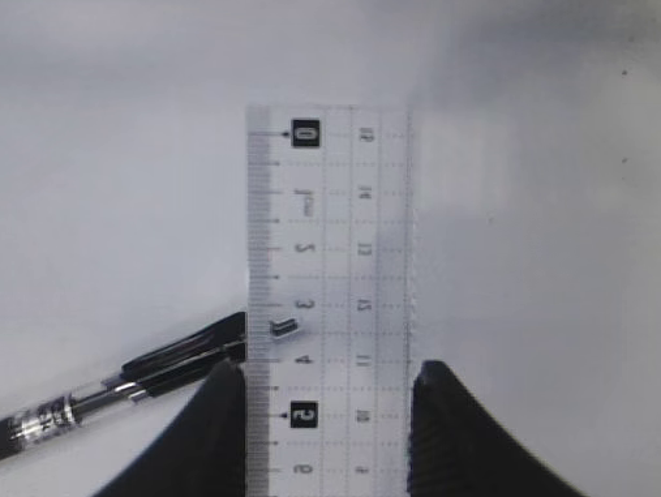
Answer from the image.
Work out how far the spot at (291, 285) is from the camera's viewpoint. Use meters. 0.123
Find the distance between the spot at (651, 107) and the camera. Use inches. 9.4
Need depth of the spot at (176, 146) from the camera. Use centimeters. 22.6
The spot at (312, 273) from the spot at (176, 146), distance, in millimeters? 121
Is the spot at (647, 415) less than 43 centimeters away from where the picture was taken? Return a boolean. True
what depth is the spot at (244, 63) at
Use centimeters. 23.1
